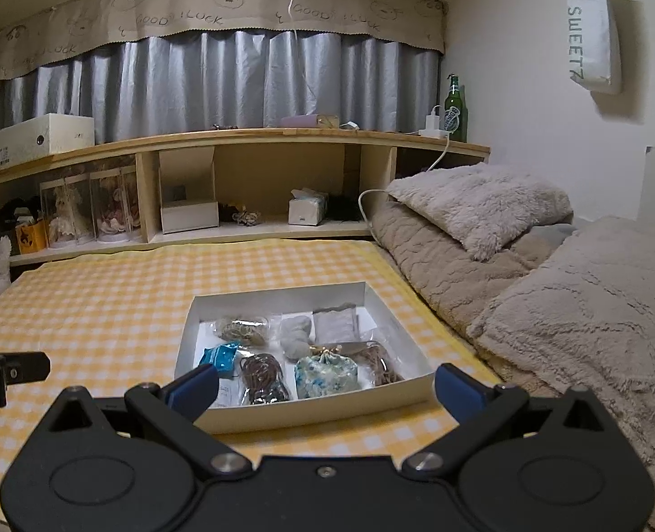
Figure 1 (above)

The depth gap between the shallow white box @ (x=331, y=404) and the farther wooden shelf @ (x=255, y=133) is 44 cm.
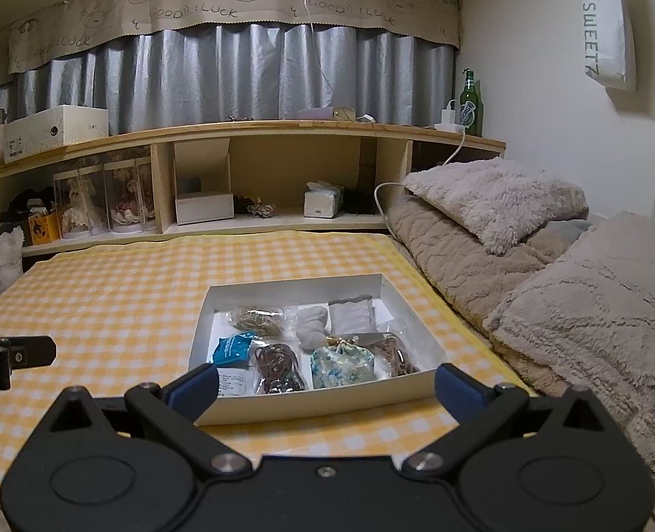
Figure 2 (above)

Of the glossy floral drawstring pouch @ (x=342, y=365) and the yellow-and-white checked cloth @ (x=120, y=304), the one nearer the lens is the glossy floral drawstring pouch.
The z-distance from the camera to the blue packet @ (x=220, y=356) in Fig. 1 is 44 cm.
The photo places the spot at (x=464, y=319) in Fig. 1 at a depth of 53 cm.
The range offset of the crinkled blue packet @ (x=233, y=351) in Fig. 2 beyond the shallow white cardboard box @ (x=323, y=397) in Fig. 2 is 10 cm.
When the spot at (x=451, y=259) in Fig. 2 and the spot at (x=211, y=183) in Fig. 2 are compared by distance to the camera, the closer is the spot at (x=451, y=259) in Fig. 2.
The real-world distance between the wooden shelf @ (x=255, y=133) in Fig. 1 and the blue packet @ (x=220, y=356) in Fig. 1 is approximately 58 cm.
